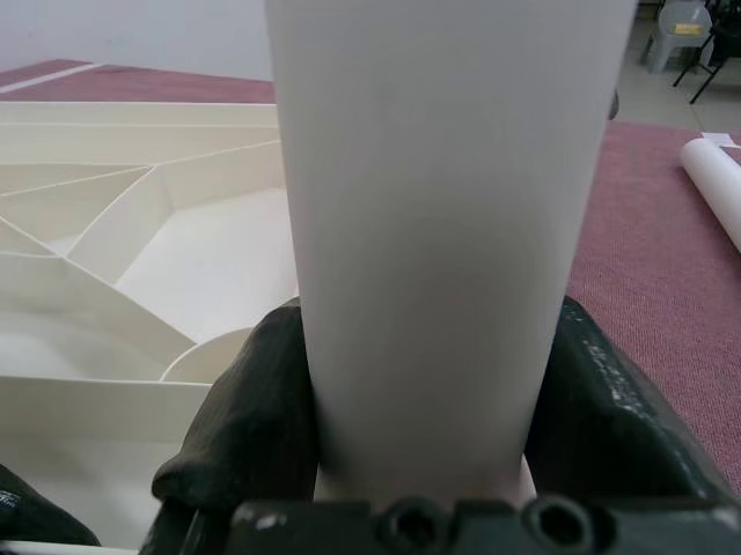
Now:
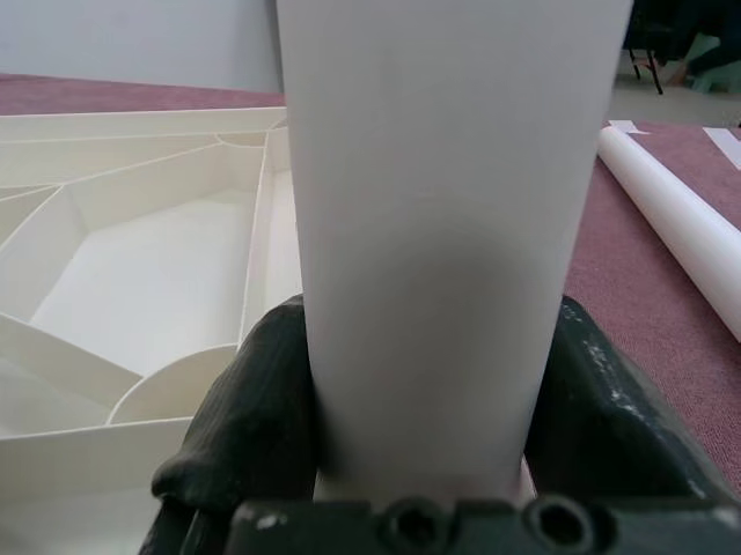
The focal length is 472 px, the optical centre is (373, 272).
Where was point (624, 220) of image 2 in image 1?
[704, 237]
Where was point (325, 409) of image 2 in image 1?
on the gripper
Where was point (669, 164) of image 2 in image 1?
out of view
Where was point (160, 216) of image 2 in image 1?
[237, 201]
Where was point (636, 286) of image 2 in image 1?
[708, 306]
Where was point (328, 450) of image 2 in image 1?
on the gripper
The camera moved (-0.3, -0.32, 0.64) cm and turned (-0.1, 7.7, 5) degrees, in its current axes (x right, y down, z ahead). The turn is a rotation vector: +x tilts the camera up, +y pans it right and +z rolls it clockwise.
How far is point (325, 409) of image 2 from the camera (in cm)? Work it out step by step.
In image 1: it moves with the camera, so can't triangulate
Depth by eye: about 6.8 cm
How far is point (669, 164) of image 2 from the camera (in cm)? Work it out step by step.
In image 1: out of view, so can't triangulate
Depth by eye: about 35.3 cm
